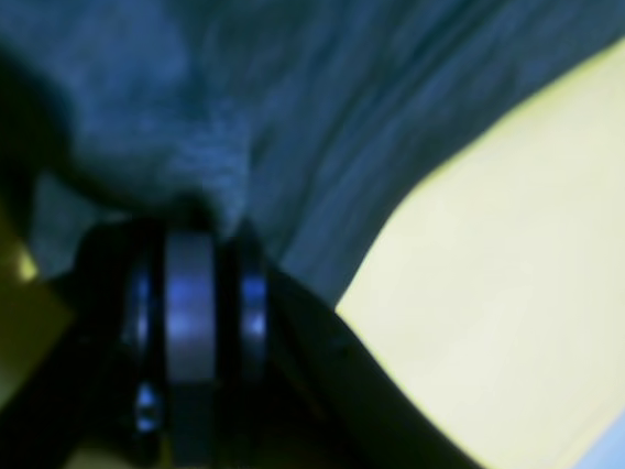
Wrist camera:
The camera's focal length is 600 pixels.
[request] What's the distance from my viewpoint to point (x=374, y=105)?
1: 6.4cm
2: 13.0cm
3: 26.6cm
[reply] 2
[request] How far is point (x=464, y=237) from me, looking through this camera?
1: 36.7cm
2: 17.9cm
[reply] 2
[request] Is point (x=124, y=102) less than 13cm out from the lens?
1: Yes
2: No
[reply] 1
[request] From where this photo was taken, how far away is point (x=185, y=428)?
1: 9.1cm
2: 4.5cm
3: 6.4cm
[reply] 1
